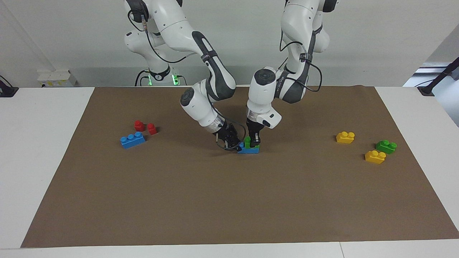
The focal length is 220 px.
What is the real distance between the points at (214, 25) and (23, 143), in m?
1.319
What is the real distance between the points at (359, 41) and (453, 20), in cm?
67.7
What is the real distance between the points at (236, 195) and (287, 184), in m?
0.219
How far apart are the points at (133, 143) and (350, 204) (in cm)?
94.9
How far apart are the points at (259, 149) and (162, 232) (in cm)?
51.0
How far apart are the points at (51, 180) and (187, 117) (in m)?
0.619
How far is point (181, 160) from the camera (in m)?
0.972
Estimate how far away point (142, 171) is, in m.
0.940
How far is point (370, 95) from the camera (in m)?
1.220
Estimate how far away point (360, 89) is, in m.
1.244
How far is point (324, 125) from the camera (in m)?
1.093
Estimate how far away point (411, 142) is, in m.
1.054
